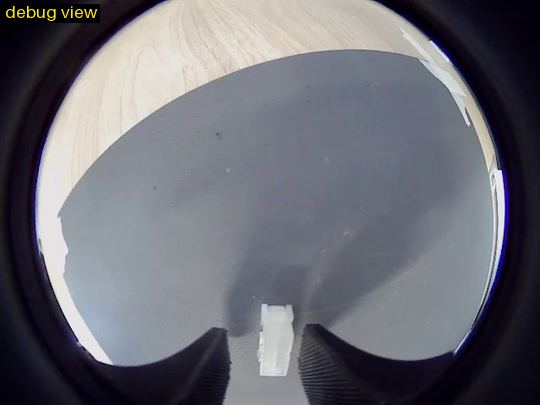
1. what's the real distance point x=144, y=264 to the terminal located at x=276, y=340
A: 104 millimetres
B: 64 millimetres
B
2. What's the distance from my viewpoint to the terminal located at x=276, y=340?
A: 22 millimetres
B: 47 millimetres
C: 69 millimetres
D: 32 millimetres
C
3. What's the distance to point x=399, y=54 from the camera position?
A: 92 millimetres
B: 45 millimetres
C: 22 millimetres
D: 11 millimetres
A
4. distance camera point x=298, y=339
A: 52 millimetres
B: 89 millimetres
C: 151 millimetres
B
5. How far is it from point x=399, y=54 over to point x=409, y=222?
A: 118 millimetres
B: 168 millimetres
A
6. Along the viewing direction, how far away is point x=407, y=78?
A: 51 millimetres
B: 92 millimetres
B
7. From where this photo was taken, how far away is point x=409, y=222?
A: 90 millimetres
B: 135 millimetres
A
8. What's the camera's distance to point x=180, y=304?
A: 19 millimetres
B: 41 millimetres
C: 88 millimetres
C
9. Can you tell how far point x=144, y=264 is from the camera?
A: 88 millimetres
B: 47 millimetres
A
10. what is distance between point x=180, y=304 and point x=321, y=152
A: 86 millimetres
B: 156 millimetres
A
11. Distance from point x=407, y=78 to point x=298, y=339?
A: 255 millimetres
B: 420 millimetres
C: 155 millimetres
C
